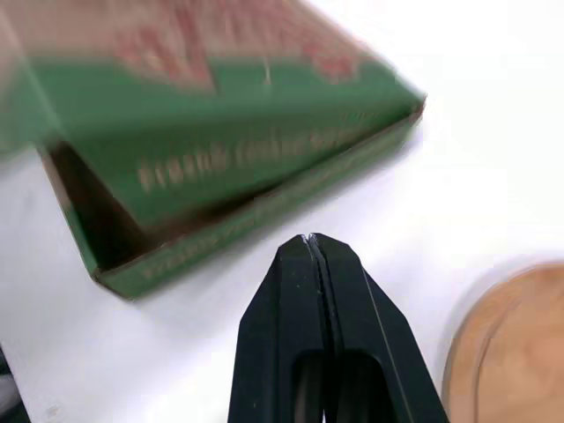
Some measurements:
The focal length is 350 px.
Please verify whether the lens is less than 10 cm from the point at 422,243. nope
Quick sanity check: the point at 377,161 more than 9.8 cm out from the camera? yep
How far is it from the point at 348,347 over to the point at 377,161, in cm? I get 20.0 cm.
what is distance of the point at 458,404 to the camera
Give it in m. It's 0.170 m away.
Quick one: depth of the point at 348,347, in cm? About 5.8 cm.
